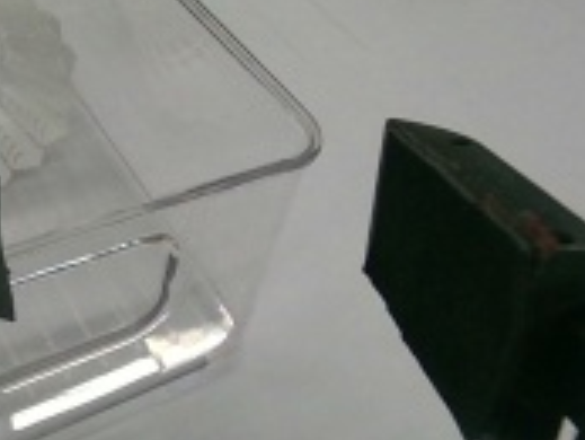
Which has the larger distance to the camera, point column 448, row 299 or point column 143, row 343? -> point column 143, row 343
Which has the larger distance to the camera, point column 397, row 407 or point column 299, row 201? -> point column 299, row 201
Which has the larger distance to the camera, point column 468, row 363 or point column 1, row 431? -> point column 1, row 431
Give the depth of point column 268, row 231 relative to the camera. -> 16.1 cm
